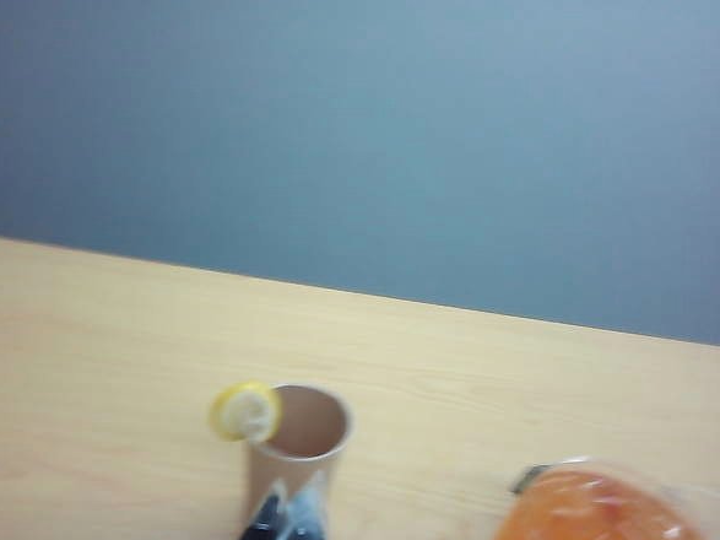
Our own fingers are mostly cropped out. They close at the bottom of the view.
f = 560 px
Would you say the paper cup near <297, 460> is less than 190 mm from the gripper's fingertips?
=> no
